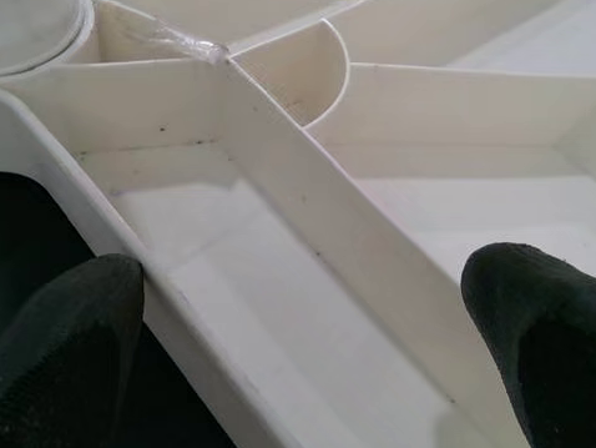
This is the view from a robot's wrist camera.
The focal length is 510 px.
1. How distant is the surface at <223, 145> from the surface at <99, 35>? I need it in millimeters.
~47 millimeters
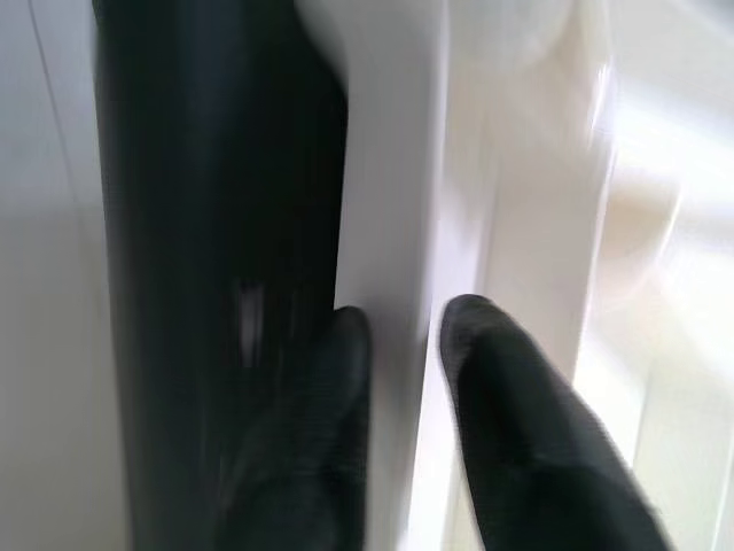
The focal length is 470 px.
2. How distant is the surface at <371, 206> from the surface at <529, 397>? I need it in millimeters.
~54 millimeters
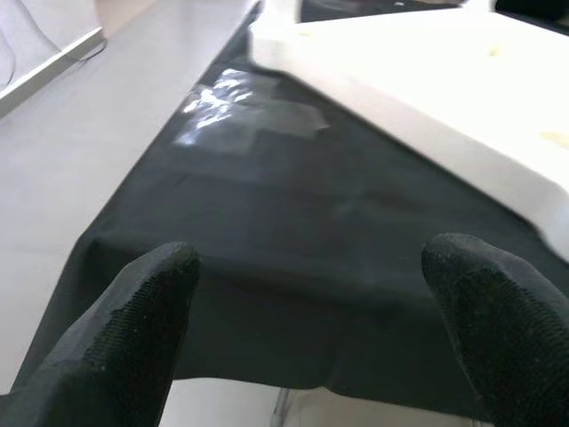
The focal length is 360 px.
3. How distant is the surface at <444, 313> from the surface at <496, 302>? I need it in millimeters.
~20 millimeters
